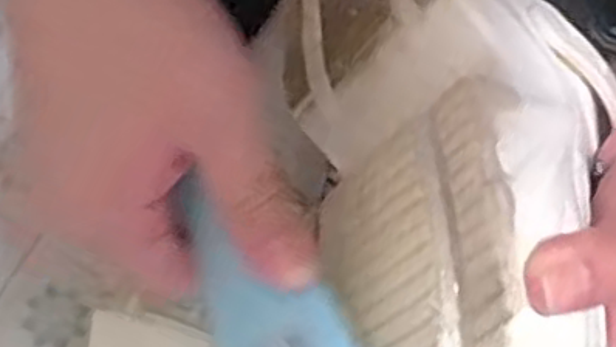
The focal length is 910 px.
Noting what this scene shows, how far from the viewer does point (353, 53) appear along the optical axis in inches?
13.85

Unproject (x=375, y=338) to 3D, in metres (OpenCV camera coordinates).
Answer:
(0.022, 0.053, 0.293)

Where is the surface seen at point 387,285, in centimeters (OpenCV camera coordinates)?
(2.6, 3.6, 29.1)

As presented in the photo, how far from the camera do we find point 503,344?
0.252 metres

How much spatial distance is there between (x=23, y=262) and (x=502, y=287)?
1.339 ft

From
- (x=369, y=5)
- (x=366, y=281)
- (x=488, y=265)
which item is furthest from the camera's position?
(x=369, y=5)

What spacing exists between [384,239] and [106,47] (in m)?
0.109

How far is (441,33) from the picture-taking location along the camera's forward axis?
327 millimetres

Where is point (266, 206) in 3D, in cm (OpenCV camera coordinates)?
(-1.3, 1.0, 28.2)

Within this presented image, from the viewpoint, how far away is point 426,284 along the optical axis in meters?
0.278

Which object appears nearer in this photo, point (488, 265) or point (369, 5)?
point (488, 265)

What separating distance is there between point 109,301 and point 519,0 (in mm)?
265

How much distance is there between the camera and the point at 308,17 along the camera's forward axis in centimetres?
39.3

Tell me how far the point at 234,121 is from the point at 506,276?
3.70 inches

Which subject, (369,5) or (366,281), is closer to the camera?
(366,281)

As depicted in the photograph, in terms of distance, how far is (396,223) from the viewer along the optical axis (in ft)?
0.963

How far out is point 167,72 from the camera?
0.934 ft

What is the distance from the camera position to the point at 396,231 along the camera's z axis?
0.293m

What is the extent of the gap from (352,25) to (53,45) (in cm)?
11.5

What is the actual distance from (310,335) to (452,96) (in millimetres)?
88

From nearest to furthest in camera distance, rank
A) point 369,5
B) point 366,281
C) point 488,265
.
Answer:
1. point 488,265
2. point 366,281
3. point 369,5

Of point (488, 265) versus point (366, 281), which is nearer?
point (488, 265)

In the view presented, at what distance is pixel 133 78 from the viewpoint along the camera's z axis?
28.9 centimetres
